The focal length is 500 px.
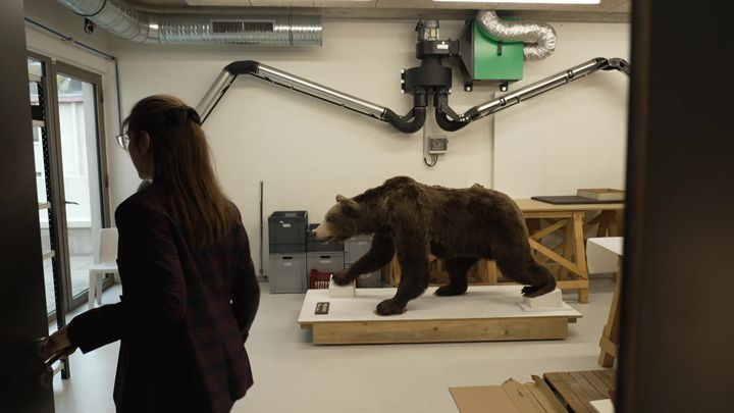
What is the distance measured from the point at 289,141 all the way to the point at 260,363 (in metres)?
2.98

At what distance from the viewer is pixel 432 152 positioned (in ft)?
19.7

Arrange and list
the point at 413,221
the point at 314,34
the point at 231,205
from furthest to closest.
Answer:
the point at 314,34
the point at 413,221
the point at 231,205

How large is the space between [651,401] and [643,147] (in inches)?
6.4

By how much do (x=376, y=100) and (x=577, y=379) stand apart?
4.03 metres

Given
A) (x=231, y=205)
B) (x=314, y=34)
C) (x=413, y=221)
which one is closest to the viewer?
(x=231, y=205)

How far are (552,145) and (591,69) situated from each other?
965 millimetres

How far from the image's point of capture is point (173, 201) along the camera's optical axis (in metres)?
1.41

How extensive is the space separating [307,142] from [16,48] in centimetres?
501

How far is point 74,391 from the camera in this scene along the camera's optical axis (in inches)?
131

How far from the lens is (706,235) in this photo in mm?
299

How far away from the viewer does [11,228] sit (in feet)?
3.17

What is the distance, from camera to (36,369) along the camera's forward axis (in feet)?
3.51

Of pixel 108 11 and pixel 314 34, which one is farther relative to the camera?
pixel 314 34

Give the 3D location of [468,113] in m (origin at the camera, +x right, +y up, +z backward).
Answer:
(1.17, 1.07, -5.78)

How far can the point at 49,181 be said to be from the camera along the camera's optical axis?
412 centimetres

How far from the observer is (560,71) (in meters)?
6.00

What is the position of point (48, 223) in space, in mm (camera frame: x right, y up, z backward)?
(-2752, -150, -4324)

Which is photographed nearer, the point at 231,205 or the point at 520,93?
the point at 231,205

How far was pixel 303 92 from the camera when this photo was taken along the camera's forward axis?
5.79 m

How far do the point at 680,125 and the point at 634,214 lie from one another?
57mm

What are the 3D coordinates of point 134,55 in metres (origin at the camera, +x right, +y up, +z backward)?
(-2.67, 1.73, -5.75)

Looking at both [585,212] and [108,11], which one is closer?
[108,11]
